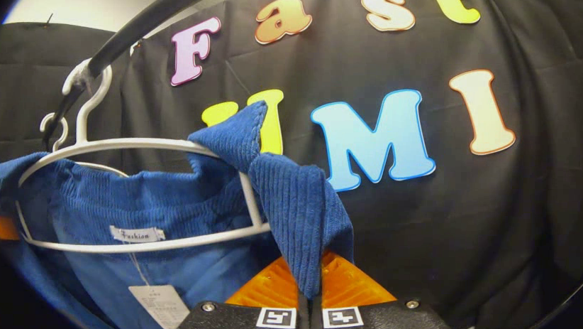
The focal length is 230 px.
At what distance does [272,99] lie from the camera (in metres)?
0.72

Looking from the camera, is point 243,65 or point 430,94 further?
point 243,65

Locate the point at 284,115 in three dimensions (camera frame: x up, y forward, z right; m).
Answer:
(0.177, 0.711, -0.025)

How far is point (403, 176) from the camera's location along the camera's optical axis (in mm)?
610

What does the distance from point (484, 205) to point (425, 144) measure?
12.35 inches

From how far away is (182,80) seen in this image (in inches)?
32.03

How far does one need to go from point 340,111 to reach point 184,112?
60.5cm

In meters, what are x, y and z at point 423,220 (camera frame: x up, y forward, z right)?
(-0.204, 0.589, 0.392)

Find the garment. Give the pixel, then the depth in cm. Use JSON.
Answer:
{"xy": [293, 202], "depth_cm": 12.3}

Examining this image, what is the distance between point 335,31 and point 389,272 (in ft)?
3.08

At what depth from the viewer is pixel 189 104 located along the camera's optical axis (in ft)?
2.66

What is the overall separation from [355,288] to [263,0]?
1065 mm

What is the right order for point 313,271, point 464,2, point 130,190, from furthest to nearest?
point 464,2
point 130,190
point 313,271

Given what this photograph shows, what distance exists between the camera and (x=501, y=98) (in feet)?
1.54

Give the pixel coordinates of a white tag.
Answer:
(159, 305)

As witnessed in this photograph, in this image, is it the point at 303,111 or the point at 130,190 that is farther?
the point at 303,111

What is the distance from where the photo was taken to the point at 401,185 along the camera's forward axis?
2.002ft

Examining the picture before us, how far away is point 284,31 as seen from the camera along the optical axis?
69.9cm

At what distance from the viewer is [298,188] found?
0.406 ft

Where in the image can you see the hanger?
(137, 143)
